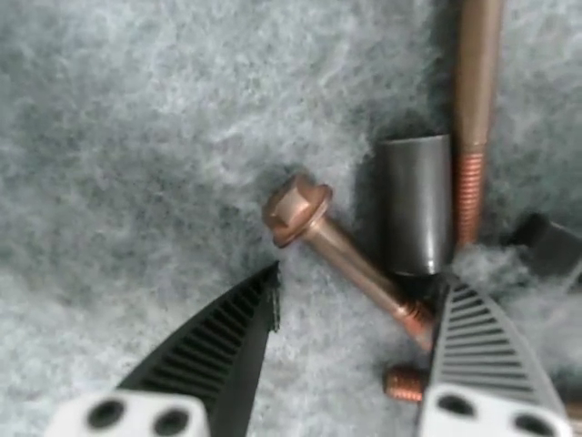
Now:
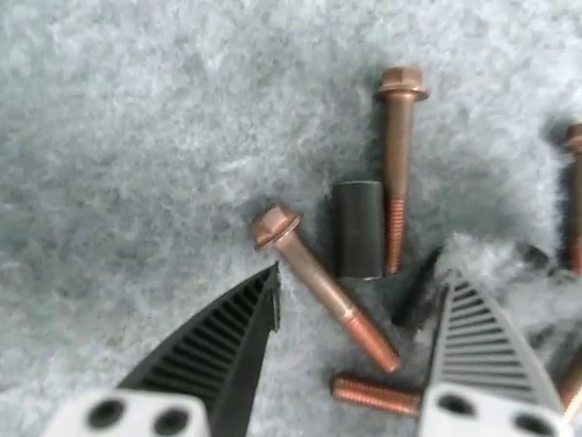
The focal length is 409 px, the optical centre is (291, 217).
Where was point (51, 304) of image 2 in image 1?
[56, 313]
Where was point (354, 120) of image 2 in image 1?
[405, 33]
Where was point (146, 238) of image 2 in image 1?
[142, 232]
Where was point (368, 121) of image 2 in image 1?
[428, 32]
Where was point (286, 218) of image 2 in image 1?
[309, 204]
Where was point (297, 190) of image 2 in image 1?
[326, 151]
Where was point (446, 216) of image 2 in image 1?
[550, 162]
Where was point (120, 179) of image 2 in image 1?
[95, 164]
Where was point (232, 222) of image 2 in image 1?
[242, 205]
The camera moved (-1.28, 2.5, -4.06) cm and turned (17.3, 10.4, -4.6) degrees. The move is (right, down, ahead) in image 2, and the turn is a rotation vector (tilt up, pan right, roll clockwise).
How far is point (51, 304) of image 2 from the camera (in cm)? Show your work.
Match in image 1: (56, 313)
Lens distortion: small
With the camera's turn undone = (56, 313) rotated by (-17.3, -10.4, 4.6) degrees = (-114, 456)
Shift in x = -114 - 51 = -165 px
Pixels from centre = -114 - 291 = -405 px
Depth = (focal length × move right - pixels from centre × move ahead) / shift = (409 × (-1.28) - (-405) × (-4.06)) / (-165) = (-523.52 - 1644.3) / (-165) = -2167.82 / (-165) = 13.1 cm
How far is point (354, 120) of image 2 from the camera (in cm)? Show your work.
Match in image 1: (405, 33)
Lens distortion: small
With the camera's turn undone = (405, 33) rotated by (-17.3, -10.4, 4.6) degrees = (330, 177)
Shift in y = 177 - 120 = 57 px
Pixels from centre = 177 - 217 = -40 px
Depth = (focal length × move down - pixels from centre × move ahead) / shift = (409 × 2.5 - (-40) × (-4.06)) / 57 = (1022.5 - 162.4) / 57 = 860.1 / 57 = 15.1 cm
